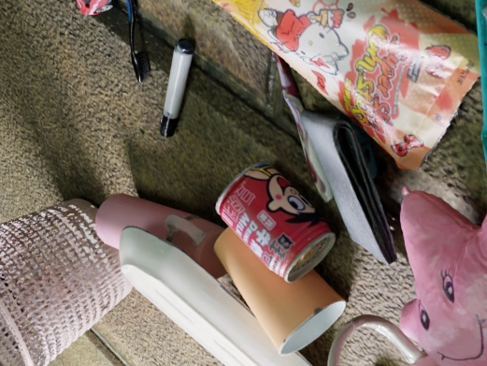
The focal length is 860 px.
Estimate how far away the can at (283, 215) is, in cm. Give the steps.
Edge pixels: (235, 178), (317, 264)
True size parallel to the image plane: about 10.6 cm
Size in the image = sqrt((317 - 235)^2 + (264 - 178)^2) = 119 px
Depth = focal length * true size / size in the image = 860 * 10.6 / 119 = 76.6 cm
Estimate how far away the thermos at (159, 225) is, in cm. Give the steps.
Edge pixels: (95, 229), (223, 266)
True size parallel to the image plane: about 14.7 cm
Size in the image = sqrt((223 - 95)^2 + (266 - 229)^2) = 133 px
Depth = focal length * true size / size in the image = 860 * 14.7 / 133 = 95.1 cm
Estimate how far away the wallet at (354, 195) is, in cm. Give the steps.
Edge pixels: (322, 114), (386, 263)
True size parallel to the image plane: about 12.8 cm
Size in the image = sqrt((386 - 322)^2 + (263 - 114)^2) = 162 px
Depth = focal length * true size / size in the image = 860 * 12.8 / 162 = 68.0 cm
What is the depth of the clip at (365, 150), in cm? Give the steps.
Edge pixels: (342, 115), (377, 177)
True size parallel to the image plane: about 5.6 cm
Size in the image = sqrt((377 - 342)^2 + (177 - 115)^2) = 71 px
Depth = focal length * true size / size in the image = 860 * 5.6 / 71 = 67.8 cm
